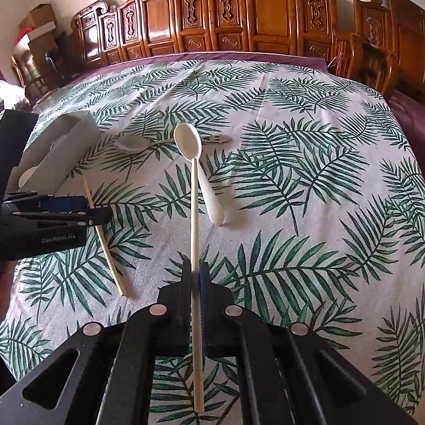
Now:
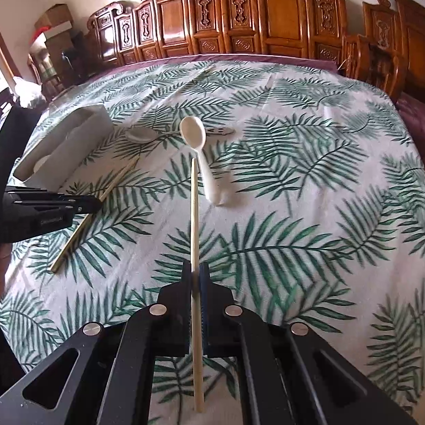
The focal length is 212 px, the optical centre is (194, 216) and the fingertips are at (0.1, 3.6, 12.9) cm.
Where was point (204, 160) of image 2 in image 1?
[202, 172]
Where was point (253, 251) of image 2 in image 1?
[261, 274]
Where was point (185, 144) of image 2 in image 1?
[180, 154]
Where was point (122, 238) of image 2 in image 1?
[119, 263]
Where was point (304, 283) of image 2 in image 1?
[313, 304]
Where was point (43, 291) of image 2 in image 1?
[40, 319]
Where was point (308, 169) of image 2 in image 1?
[311, 181]
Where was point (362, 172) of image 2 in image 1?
[364, 182]
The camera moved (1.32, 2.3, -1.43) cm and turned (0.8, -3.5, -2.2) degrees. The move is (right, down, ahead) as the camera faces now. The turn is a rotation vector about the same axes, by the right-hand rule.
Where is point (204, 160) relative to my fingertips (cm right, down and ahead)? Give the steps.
Match in image 1: (202, 172)
Lens distortion: too large to triangulate
Depth ≈ 24.4 cm
Right of the camera ≈ 1.1 cm
Down from the camera ≈ -6.7 cm
Offset = (right, down, depth) - fingertips = (1.1, -6.7, 24.4) - (0.1, 3.6, 12.9) = (1.0, -10.3, 11.5) cm
Between the fingers? no
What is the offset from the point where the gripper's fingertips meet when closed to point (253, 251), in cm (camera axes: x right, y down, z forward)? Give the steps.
Match in image 1: (261, 274)
Lens distortion: too large to triangulate
Depth ≈ 17.6 cm
Right of the camera = (x - centre x) · depth / focal length = (253 - 194) · 17.6 / 212 = 4.9 cm
Down from the camera = (y - centre y) · depth / focal length = (251 - 216) · 17.6 / 212 = 2.9 cm
Offset = (right, down, depth) - fingertips = (4.9, 2.9, 17.6) - (0.1, 3.6, 12.9) = (4.8, -0.7, 4.7) cm
Between the fingers? no
